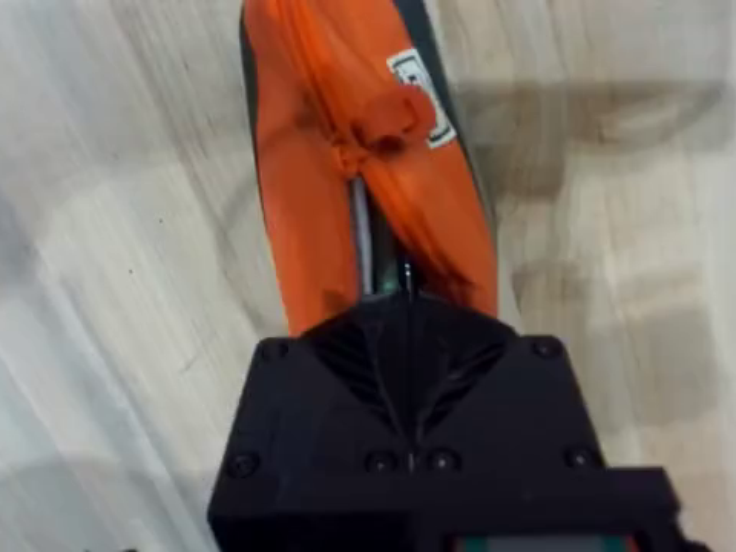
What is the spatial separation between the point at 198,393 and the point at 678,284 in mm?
261

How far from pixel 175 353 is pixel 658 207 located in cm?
25.9

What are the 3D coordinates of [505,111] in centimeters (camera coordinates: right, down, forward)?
(6.2, -7.5, 24.9)

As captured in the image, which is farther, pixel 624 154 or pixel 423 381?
pixel 624 154

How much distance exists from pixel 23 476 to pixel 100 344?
11.3 cm

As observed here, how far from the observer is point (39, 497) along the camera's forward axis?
363mm

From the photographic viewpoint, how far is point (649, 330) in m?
0.278

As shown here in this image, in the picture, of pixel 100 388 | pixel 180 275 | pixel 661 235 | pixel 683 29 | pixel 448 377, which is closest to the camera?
pixel 448 377

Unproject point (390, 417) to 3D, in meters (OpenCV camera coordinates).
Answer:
(0.005, 0.032, 0.125)

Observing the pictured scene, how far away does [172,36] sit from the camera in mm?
255

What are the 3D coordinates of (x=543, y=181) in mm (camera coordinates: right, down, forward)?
(82, -44, 258)

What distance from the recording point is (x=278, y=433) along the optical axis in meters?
0.121

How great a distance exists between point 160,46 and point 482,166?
15.5cm

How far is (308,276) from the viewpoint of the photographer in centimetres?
21.2

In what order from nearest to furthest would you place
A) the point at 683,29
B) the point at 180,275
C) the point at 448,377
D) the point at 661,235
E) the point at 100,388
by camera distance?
the point at 448,377, the point at 683,29, the point at 661,235, the point at 180,275, the point at 100,388

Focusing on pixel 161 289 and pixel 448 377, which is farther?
pixel 161 289

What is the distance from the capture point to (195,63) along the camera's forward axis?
25.8cm

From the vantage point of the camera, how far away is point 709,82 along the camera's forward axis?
0.235 meters

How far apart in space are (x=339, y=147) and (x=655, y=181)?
15.6cm

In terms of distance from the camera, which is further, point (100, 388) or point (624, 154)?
point (100, 388)

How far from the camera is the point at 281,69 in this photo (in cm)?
20.0

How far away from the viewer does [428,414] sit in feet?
0.414

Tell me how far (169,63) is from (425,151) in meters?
0.140
